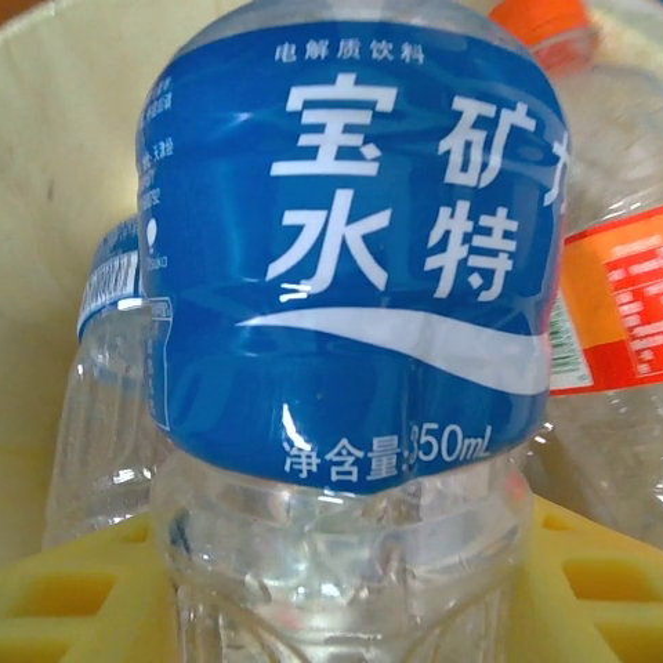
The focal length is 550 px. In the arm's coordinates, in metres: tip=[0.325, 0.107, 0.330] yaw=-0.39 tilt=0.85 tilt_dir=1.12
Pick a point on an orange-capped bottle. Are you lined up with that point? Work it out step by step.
Orange-capped bottle: at (660, 296)
Where the gripper would land, going straight down: (338, 532)
Offset right in the picture ≈ 0.080 m
Offset up in the picture ≈ 0.055 m
Picture right, in the arm's axes = (cos(yaw), sin(yaw)) = (cos(-0.39), sin(-0.39)) = (0.925, -0.380)
Picture up, in the arm's axes = (-sin(yaw), cos(yaw)) = (0.380, 0.925)
Move = offset right * picture right + offset up * picture up = 0.080 * (0.925, -0.380) + 0.055 * (0.380, 0.925) = (0.095, 0.020) m
Target = tip + move = (0.325, 0.107) + (0.095, 0.020) = (0.420, 0.127) m
Distance to move = sqrt(0.095^2 + 0.020^2) = 0.097 m
Lined up (within 0.02 m)? 0.097 >= 0.02, so no
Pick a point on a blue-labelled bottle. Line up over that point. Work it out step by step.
Blue-labelled bottle: at (350, 276)
Where the gripper would land, going straight down: (338, 532)
Offset right in the picture ≈ -0.002 m
Offset up in the picture ≈ 0.025 m
Picture right, in the arm's axes = (cos(yaw), sin(yaw)) = (cos(-0.39), sin(-0.39)) = (0.925, -0.380)
Picture up, in the arm's axes = (-sin(yaw), cos(yaw)) = (0.380, 0.925)
Move = offset right * picture right + offset up * picture up = -0.002 * (0.925, -0.380) + 0.025 * (0.380, 0.925) = (0.008, 0.024) m
Target = tip + move = (0.325, 0.107) + (0.008, 0.024) = (0.333, 0.131) m
Distance to move = sqrt(0.008^2 + 0.024^2) = 0.025 m
Lined up before moving (within 0.02 m)? 0.025 >= 0.02, so no
